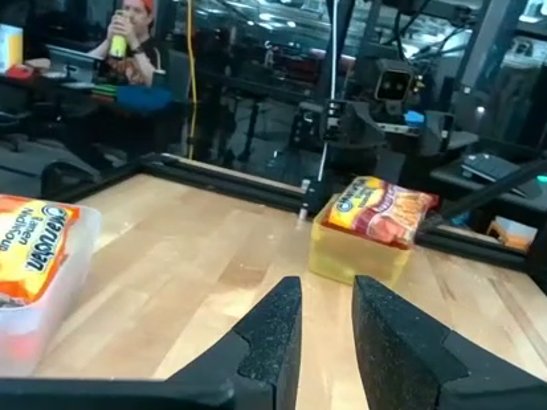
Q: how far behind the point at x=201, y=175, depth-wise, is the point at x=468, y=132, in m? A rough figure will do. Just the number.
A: 0.51
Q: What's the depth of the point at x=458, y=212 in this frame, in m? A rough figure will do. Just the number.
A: 0.72
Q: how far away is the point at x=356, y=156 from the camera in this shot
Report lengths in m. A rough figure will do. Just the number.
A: 0.72
